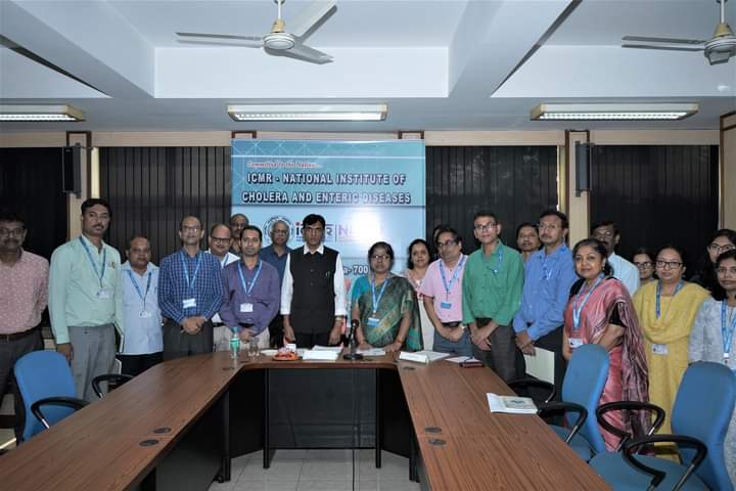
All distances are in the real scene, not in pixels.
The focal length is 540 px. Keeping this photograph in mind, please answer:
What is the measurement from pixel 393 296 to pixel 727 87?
3602mm

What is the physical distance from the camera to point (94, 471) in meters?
1.88

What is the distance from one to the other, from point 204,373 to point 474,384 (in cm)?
163

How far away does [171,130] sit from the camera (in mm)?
6207

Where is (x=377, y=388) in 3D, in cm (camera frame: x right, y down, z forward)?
(7, 100, 377)

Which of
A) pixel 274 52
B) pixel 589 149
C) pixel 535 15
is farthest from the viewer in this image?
pixel 589 149

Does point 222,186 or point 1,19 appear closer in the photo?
point 1,19

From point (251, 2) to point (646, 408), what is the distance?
358 cm

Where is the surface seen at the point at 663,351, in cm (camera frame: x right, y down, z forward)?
(195, 70, 355)

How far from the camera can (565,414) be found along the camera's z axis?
10.0 ft

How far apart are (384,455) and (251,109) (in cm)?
326

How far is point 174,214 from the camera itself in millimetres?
6262

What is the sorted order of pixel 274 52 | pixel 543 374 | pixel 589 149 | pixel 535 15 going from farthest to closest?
pixel 589 149
pixel 543 374
pixel 274 52
pixel 535 15

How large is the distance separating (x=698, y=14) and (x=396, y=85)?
2366mm

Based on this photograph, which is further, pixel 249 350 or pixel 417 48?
pixel 417 48

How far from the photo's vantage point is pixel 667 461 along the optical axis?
8.54 ft

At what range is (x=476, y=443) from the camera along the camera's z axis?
7.15 ft

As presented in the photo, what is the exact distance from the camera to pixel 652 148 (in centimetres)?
624

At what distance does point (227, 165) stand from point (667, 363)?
15.9 feet

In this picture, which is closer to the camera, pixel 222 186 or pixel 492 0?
pixel 492 0

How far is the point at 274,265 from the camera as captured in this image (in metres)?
4.96

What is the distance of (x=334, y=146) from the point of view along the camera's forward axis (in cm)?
583

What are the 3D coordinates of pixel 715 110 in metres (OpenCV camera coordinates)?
(3.52, -1.36, 5.47)
